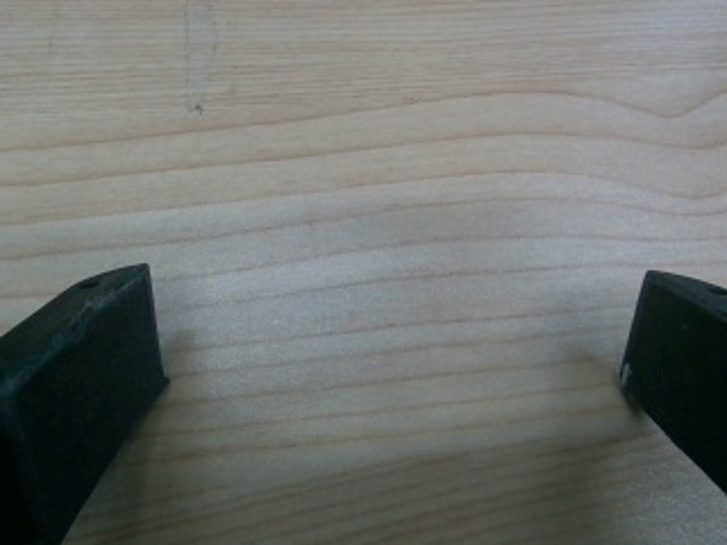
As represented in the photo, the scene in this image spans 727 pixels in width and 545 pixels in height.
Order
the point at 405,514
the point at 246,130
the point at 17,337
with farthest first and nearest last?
the point at 246,130 → the point at 405,514 → the point at 17,337

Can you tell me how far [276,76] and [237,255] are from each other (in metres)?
0.054

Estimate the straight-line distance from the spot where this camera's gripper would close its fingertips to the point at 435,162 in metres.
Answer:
0.038

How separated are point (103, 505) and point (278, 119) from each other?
94mm

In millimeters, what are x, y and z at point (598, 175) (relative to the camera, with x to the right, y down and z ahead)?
(58, -24, 123)

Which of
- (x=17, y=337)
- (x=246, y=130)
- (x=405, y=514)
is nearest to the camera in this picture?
(x=17, y=337)

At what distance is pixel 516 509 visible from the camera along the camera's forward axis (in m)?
0.091

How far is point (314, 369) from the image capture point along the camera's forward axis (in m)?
0.100

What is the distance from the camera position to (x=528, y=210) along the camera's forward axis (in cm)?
11.8

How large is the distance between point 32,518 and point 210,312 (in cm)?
5.2

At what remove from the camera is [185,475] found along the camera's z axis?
9.1 cm

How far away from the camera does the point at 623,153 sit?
0.126 meters

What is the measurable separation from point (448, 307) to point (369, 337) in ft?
0.061

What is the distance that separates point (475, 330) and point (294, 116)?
70 mm

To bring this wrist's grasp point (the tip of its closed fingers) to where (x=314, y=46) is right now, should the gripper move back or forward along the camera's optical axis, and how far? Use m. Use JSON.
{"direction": "forward", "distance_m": 0.024}

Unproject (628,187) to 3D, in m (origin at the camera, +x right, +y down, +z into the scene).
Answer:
(0.064, -0.021, 0.122)

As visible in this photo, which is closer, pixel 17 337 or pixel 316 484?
pixel 17 337

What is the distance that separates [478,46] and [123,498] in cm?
14.0

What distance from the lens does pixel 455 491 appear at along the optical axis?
9.2 cm

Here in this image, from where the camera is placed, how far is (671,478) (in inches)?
3.73

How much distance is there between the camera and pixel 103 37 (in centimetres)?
13.5

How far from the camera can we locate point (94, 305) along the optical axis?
0.068 metres

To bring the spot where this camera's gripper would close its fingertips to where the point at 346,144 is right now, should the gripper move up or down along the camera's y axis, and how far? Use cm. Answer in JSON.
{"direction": "up", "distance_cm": 4.0}

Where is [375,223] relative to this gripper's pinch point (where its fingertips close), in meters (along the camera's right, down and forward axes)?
(-0.003, -0.019, 0.001)

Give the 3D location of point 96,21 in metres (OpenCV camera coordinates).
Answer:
(-0.077, -0.072, 0.138)

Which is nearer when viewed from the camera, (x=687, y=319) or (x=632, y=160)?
(x=687, y=319)

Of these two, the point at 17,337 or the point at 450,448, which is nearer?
the point at 17,337
